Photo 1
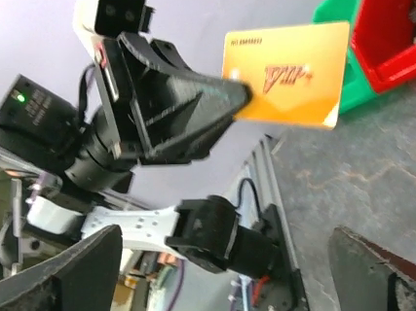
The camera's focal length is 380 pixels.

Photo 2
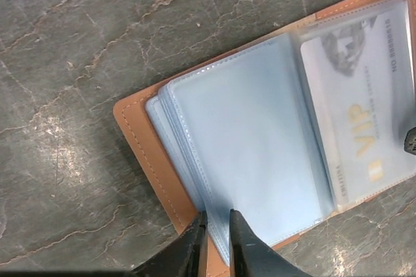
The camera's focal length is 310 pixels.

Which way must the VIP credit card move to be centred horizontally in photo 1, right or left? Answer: left
